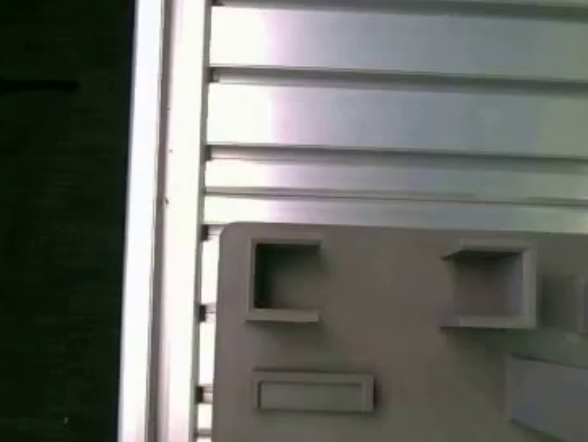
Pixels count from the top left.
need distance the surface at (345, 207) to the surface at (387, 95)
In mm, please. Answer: Around 61 mm.
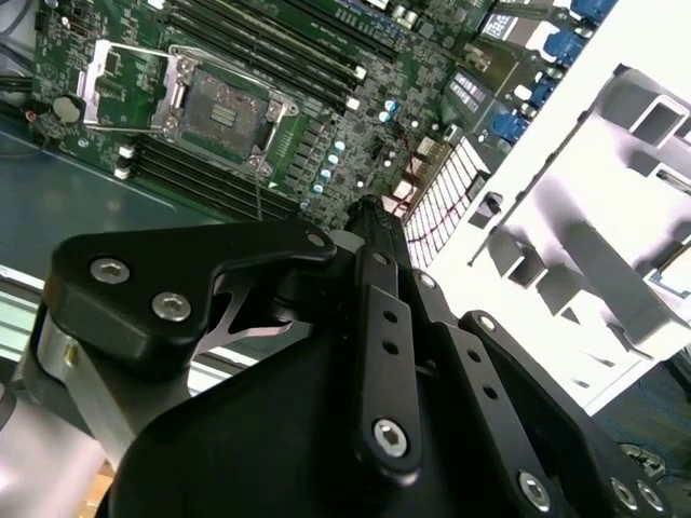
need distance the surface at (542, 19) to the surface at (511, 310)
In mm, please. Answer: Around 310 mm.
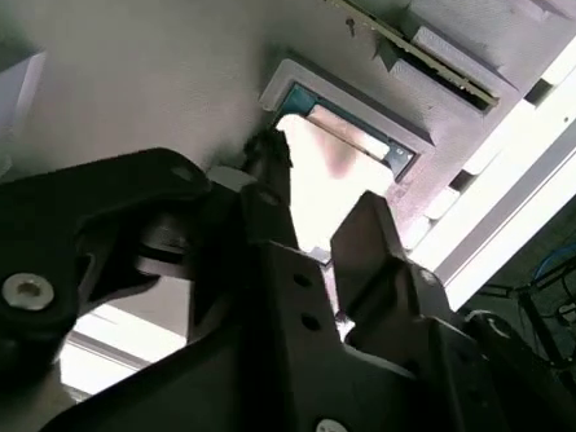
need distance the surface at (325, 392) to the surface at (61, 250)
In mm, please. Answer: Around 46 mm.
